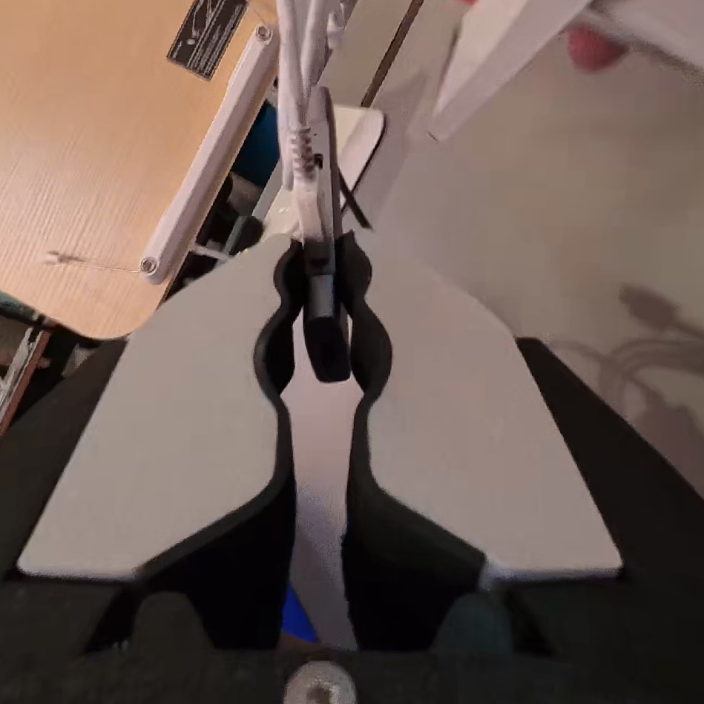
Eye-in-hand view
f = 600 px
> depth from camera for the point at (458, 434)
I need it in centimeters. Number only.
8.0
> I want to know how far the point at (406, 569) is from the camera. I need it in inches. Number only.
2.9
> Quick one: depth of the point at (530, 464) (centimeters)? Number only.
7.7
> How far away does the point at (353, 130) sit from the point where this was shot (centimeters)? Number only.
54.4
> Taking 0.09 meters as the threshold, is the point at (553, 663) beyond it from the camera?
no
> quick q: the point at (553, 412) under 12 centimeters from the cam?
yes
